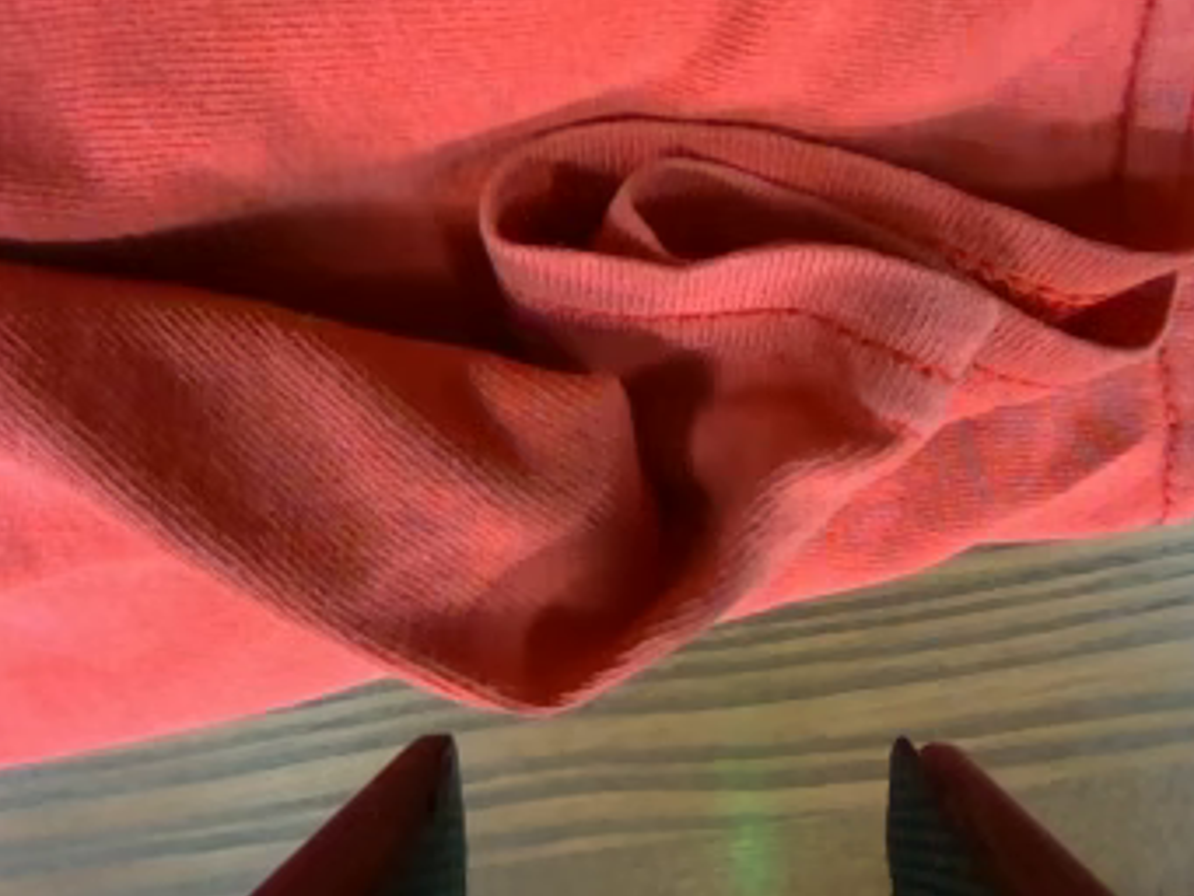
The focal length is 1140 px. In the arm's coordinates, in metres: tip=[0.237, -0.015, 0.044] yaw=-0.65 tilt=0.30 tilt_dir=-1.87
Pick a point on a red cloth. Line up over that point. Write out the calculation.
Red cloth: pixel (421, 215)
Going straight down, the gripper lands at: (676, 550)
Error right in the picture ≈ -0.024 m
Error up in the picture ≈ 0.025 m
Picture right, in the arm's axes = (cos(yaw), sin(yaw)) = (cos(-0.65), sin(-0.65)) = (0.796, -0.605)
Picture up, in the arm's axes = (-sin(yaw), cos(yaw)) = (0.605, 0.796)
Move = error right × picture right + error up × picture up = -0.024 × (0.796, -0.605) + 0.025 × (0.605, 0.796) = (-0.004, 0.034) m
New position = tip + move = (0.237, -0.015) + (-0.004, 0.034) = (0.233, 0.019) m
Distance to move = √((-0.004)² + 0.034²) = 0.034 m
Lined up before the move (within 0.02 m)? 0.034 ≥ 0.02, so no
